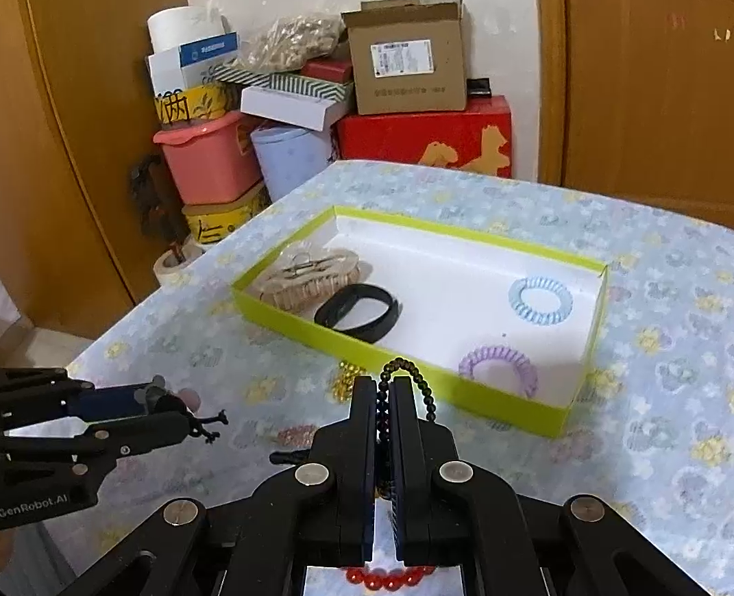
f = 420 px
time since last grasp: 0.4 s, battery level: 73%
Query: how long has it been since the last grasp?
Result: it's been 0.4 s since the last grasp.
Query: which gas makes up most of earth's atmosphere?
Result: nitrogen
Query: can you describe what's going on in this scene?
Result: a black gripper is holding a string of dark beads over a table with a pale blue patterned cloth, and another gripper reaches in from the left. on the table there's a shallow tray with a lime-green rim holding a few bands and a clip-like item, with more beaded pieces lying nearby. behind the table, boxes and tubs are stacked against the wall between wooden panels.
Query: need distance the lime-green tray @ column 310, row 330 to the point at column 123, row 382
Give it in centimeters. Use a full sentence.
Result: The distance from the lime-green tray @ column 310, row 330 to the point at column 123, row 382 is 17.8 centimetres.
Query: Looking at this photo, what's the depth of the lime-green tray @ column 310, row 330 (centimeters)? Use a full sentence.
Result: The z-distance from the camera to the lime-green tray @ column 310, row 330 is 30.4 centimetres.
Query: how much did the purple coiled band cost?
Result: i can't tell its price from the photo.
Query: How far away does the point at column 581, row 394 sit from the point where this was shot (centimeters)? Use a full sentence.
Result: From where the picture was taken, the point at column 581, row 394 is about 25.0 centimetres away.
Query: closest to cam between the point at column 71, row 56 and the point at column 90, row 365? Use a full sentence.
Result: Out of the point at column 71, row 56 and the point at column 90, row 365, closest to the camera is the point at column 90, row 365.
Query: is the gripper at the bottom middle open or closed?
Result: closed, or very nearly
